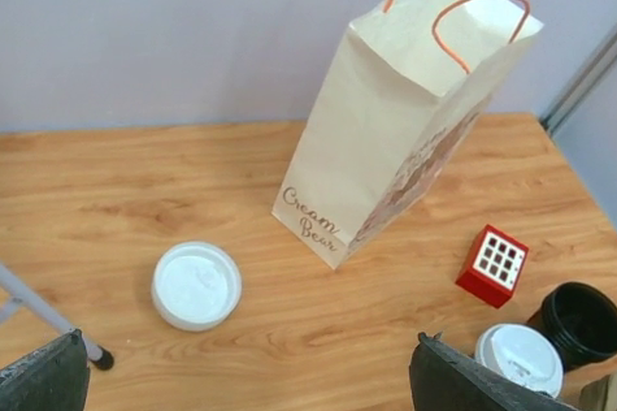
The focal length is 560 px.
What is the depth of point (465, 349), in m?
0.67
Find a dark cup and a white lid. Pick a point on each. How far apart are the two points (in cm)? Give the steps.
Dark cup: pixel (578, 320), depth ≈ 62.7 cm
White lid: pixel (196, 278), depth ≈ 59.5 cm
Difference across the image ≈ 42.8 cm
Depth difference = 62.7 − 59.5 = 3.2 cm
Straight-line distance = √(difference across the image² + depth difference²) = √(42.8² + 3.2²) = 42.9 cm
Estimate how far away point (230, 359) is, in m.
0.60
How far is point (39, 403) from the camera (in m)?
0.11
